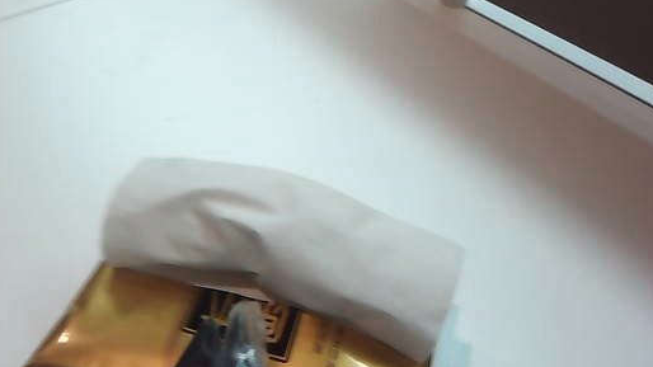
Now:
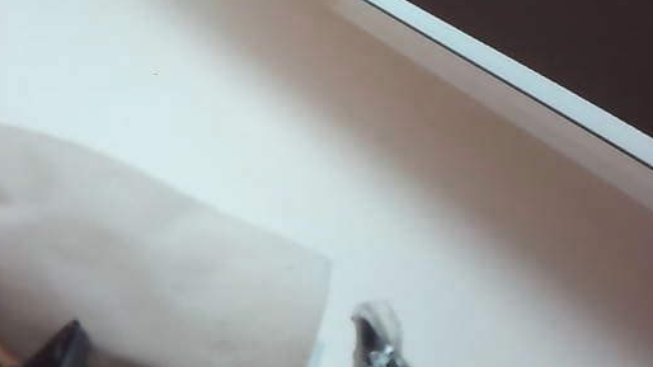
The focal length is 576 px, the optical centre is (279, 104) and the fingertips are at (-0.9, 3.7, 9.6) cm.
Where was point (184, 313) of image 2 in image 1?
[377, 274]
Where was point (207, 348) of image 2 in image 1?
[391, 294]
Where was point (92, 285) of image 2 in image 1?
[326, 258]
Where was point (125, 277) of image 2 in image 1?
[343, 254]
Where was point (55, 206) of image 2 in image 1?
[301, 214]
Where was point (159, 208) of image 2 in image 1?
[358, 215]
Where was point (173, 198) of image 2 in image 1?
[365, 209]
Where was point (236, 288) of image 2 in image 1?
[405, 262]
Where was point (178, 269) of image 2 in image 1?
[371, 251]
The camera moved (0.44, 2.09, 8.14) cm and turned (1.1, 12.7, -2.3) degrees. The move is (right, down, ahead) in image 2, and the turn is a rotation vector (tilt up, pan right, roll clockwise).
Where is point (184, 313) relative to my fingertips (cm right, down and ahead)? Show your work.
In image 1: (377, 274)
Lens distortion: small
Corrected for the turn = (377, 274) rotated by (-1.1, -12.7, 2.3) degrees = (242, 285)
Parallax in x = 242 - 184 = 58 px
Pixels from centre = 242 - 279 = -37 px
Depth = (focal length * move right - pixels from centre * move ahead) / parallax = (576 * 0.44 - (-37) * 8.14) / 58 = (253.44 - (-301.18)) / 58 = 554.62 / 58 = 9.6 cm
Right of the camera = (x - centre x) * depth / focal length = (184 - 279) * 9.6 / 576 = -1.6 cm
Down from the camera = (y - centre y) * depth / focal length = (313 - 104) * 9.6 / 576 = 3.5 cm
From the fingertips = (right, down, depth) - fingertips = (-1.6, 3.5, 9.6) - (-0.9, 3.7, 9.6) = (-0.7, -0.2, 0.0) cm
Would the fingertips close on that exact spot? yes
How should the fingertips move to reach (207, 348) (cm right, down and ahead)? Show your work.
In image 1: (391, 294)
Lens distortion: small
Corrected for the turn = (391, 294) rotated by (-1.1, -12.7, 2.3) degrees = (254, 305)
Parallax in x = 254 - 207 = 47 px
Pixels from centre = 254 - 279 = -25 px
Depth = (focal length * move right - pixels from centre * move ahead) / parallax = (576 * 0.44 - (-25) * 8.14) / 47 = (253.44 - (-203.5)) / 47 = 456.94 / 47 = 9.7 cm
Right of the camera = (x - centre x) * depth / focal length = (207 - 279) * 9.7 / 576 = -1.2 cm
Down from the camera = (y - centre y) * depth / focal length = (348 - 104) * 9.7 / 576 = 4.1 cm
From the fingertips = (right, down, depth) - fingertips = (-1.2, 4.1, 9.7) - (-0.9, 3.7, 9.6) = (-0.3, 0.4, 0.1) cm
Would the fingertips close on that exact spot? yes
